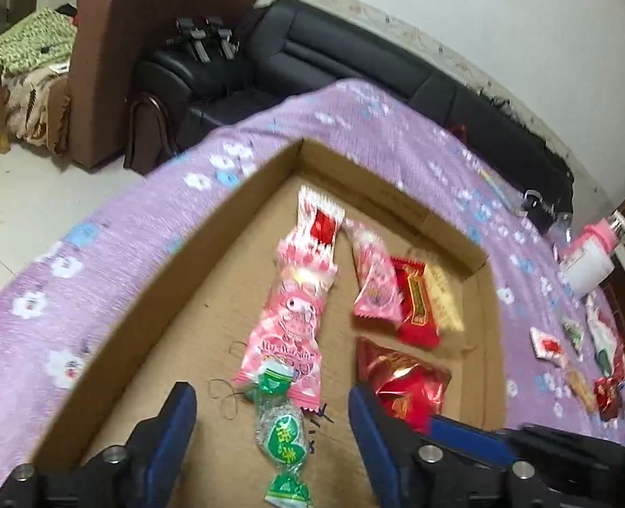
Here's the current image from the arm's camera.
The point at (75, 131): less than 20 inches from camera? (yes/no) No.
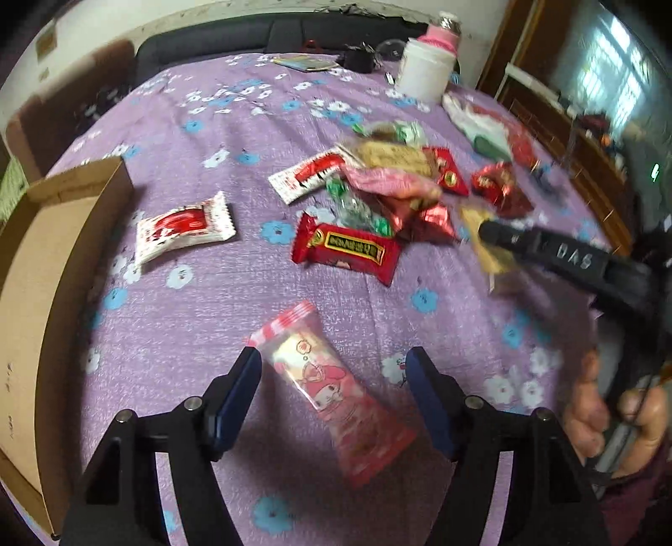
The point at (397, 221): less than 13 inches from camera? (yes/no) Yes.
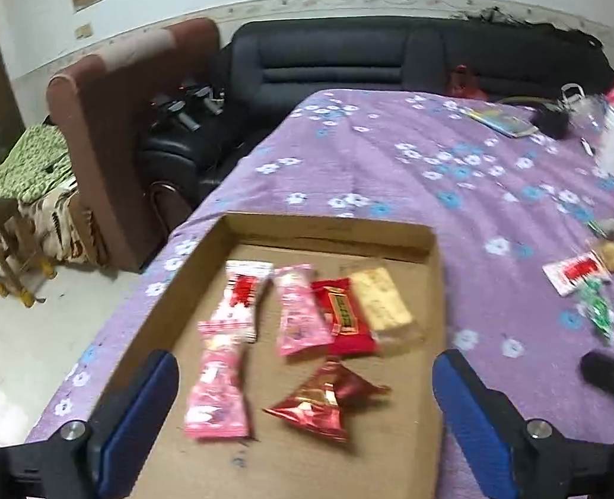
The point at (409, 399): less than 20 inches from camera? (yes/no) Yes.
